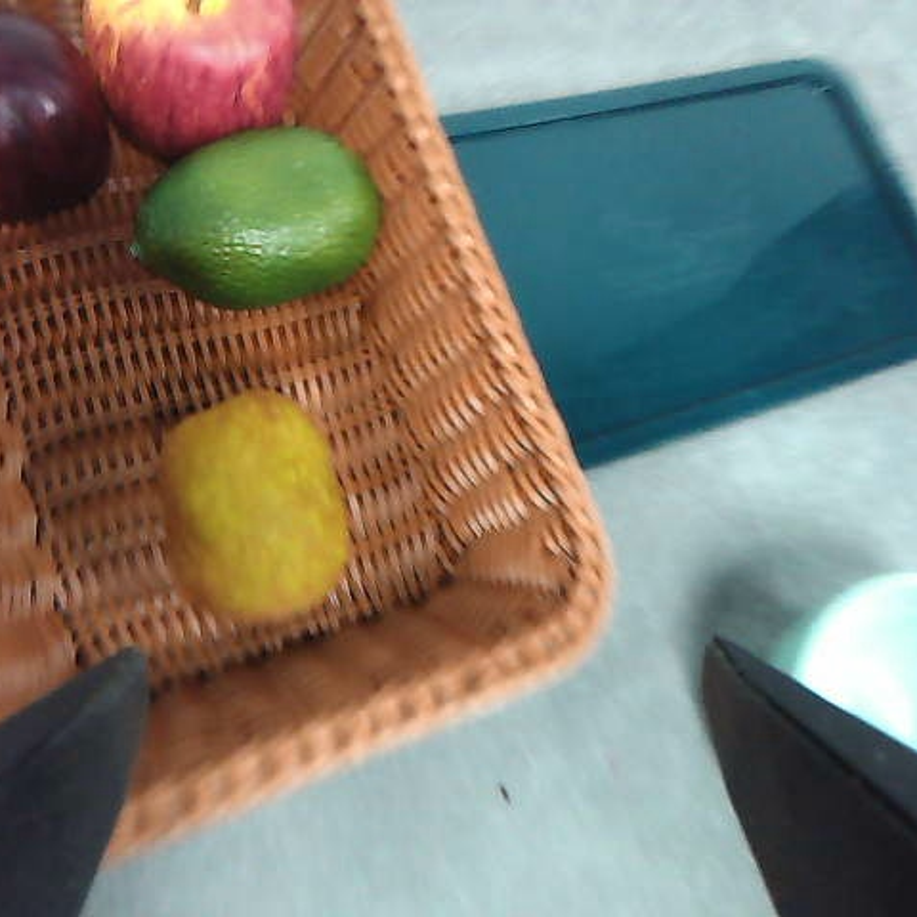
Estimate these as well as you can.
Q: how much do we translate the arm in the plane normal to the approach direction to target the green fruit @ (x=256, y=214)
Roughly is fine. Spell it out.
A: left: six centimetres; up: five centimetres
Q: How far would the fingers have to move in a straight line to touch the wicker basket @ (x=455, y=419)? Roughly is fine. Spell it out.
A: nineteen centimetres
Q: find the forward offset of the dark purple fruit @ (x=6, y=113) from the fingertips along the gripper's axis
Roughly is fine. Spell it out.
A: eighteen centimetres
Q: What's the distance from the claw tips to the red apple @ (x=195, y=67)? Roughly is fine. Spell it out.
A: twenty-three centimetres
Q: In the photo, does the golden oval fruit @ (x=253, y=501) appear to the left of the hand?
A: yes
